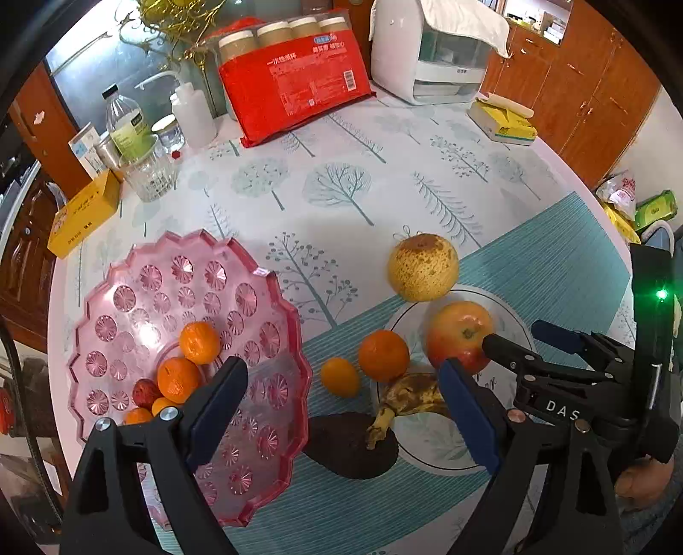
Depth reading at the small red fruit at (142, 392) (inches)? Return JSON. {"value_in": 7.5}
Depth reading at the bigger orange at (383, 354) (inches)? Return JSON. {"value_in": 8.3}
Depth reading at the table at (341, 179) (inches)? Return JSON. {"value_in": 13.3}
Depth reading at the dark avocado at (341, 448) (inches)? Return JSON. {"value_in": 6.5}
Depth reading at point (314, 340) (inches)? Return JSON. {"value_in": 9.9}
